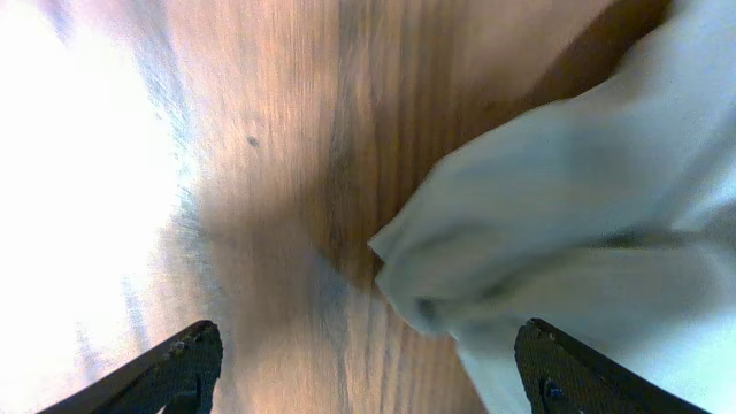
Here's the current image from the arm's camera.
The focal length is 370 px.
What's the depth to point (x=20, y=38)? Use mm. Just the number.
95
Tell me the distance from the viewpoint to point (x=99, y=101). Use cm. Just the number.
10.4
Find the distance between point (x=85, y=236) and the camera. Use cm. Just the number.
11.0
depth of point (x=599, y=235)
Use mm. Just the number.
132
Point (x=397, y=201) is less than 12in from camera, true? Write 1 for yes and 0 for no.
1
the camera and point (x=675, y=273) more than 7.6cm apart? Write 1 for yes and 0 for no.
1
